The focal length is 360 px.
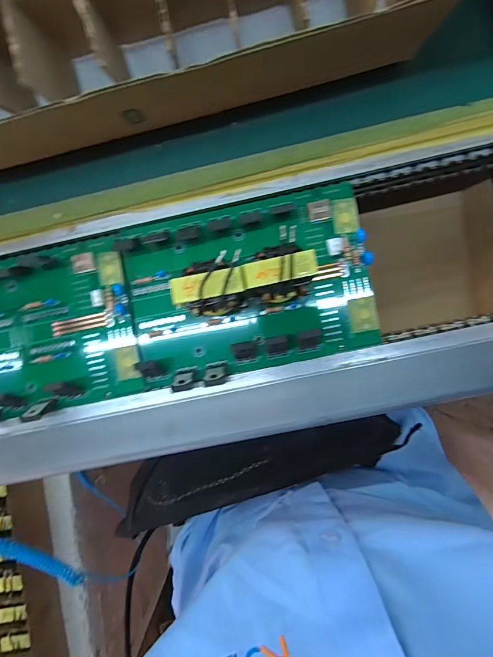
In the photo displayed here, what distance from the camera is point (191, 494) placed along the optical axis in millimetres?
369

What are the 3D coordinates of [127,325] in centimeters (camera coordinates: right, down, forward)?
(-9.2, -0.2, 27.9)

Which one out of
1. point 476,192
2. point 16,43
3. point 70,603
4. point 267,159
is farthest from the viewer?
point 70,603

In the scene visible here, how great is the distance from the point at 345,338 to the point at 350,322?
0.040 feet

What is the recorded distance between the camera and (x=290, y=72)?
0.266m

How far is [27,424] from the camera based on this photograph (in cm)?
28.0

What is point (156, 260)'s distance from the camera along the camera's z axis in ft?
0.912

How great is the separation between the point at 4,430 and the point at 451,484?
444mm

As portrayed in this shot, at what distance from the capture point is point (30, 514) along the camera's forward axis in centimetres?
49.6

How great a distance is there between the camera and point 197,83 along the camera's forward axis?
0.260 m

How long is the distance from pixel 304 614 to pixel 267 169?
0.909 ft

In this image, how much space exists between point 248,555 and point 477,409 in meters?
0.623

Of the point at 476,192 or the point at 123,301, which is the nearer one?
the point at 123,301

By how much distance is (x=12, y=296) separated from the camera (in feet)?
0.942

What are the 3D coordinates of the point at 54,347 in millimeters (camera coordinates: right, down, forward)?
(-148, 15, 282)

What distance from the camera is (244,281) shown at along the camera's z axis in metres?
0.221

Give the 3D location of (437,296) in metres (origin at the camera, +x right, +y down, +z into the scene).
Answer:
(0.190, -0.032, 0.361)

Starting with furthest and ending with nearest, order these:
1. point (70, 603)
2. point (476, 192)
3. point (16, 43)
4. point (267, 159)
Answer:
point (70, 603)
point (476, 192)
point (267, 159)
point (16, 43)

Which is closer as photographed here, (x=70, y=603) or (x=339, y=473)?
(x=339, y=473)

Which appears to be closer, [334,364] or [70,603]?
[334,364]

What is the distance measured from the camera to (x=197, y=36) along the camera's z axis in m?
0.254

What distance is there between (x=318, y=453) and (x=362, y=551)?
0.457 feet

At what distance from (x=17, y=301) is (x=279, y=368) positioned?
0.212 metres
